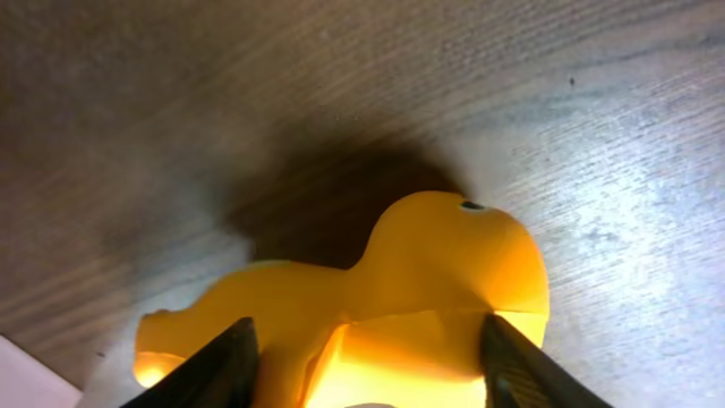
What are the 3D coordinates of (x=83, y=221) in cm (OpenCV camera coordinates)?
(-11.9, 0.8, 15.7)

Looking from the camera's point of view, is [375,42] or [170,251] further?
[170,251]

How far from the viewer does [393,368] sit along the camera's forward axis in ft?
0.287

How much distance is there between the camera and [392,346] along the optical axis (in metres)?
0.088

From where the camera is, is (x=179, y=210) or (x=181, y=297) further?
(x=181, y=297)

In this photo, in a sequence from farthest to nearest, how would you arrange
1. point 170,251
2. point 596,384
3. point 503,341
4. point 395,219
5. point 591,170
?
point 596,384
point 170,251
point 591,170
point 395,219
point 503,341

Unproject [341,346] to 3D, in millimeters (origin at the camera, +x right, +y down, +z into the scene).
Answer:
(-4, 35, 90)

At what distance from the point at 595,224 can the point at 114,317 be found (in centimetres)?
22.5

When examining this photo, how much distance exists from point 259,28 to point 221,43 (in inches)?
0.57

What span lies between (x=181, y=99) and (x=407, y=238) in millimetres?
95

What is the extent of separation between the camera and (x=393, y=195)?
14.7 cm

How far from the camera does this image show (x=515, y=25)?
0.119 metres

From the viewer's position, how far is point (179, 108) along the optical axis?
13.4cm

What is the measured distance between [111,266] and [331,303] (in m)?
0.123

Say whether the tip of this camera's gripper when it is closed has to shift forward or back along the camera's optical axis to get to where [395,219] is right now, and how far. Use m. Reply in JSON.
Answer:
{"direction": "forward", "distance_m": 0.020}

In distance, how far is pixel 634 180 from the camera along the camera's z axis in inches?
5.55

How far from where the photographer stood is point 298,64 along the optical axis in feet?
0.415

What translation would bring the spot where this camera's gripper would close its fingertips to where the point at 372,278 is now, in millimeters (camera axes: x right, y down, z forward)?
(4, -14, 9)

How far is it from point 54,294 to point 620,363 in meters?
0.280

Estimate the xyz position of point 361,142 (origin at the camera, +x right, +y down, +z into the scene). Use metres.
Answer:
(0.001, -0.023, 0.138)

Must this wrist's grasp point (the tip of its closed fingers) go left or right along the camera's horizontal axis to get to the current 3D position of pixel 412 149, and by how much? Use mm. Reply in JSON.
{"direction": "right", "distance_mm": 20}

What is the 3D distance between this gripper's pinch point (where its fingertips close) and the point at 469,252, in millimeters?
37

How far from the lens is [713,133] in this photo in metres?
0.132

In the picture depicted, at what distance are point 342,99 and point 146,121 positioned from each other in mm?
74

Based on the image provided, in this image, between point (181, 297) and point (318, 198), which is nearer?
point (318, 198)

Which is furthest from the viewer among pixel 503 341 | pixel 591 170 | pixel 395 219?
pixel 591 170

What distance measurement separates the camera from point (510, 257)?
0.100 m
